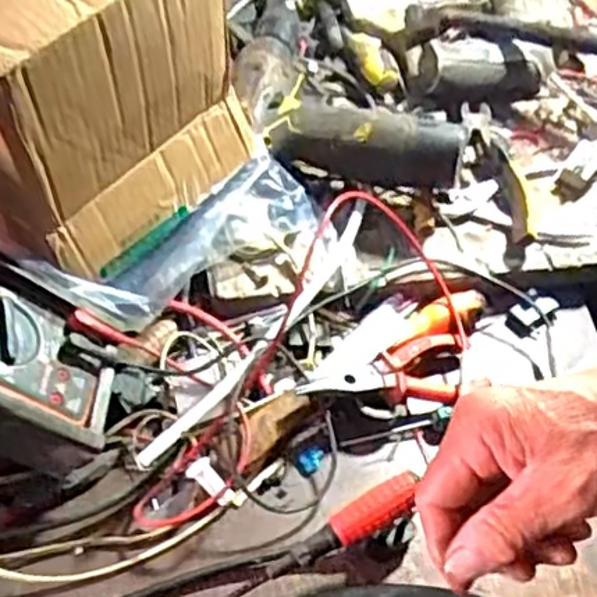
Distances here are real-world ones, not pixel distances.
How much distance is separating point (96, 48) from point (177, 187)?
120 millimetres

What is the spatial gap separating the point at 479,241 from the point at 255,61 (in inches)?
8.59

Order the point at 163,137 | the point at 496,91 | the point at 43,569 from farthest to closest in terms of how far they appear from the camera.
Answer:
the point at 496,91 → the point at 163,137 → the point at 43,569

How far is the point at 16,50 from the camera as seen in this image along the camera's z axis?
1.387ft

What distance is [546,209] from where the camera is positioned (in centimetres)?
67.3

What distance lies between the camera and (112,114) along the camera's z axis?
49.3 centimetres

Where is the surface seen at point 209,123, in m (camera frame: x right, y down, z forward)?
(-0.059, -0.112, 0.570)

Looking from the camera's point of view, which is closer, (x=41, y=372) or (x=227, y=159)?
(x=41, y=372)

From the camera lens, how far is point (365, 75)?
0.75m

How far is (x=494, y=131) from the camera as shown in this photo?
71.5cm

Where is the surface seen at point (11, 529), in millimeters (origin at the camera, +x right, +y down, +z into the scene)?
(-177, 142, 485)

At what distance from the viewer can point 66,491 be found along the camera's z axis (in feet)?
1.67

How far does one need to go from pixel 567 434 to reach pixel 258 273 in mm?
316

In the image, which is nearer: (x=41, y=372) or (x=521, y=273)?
(x=41, y=372)

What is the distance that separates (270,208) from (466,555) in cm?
33.4

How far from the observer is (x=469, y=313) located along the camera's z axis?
0.61 metres

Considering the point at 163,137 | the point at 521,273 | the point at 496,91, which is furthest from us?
the point at 496,91

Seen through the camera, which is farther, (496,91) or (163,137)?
(496,91)

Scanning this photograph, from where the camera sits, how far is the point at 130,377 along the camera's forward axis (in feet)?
1.78

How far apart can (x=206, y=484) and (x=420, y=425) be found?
0.509ft

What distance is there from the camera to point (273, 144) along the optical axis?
0.62 metres

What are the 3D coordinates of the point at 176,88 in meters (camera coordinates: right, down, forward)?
(-0.075, -0.124, 0.529)

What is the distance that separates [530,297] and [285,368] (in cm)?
19.6
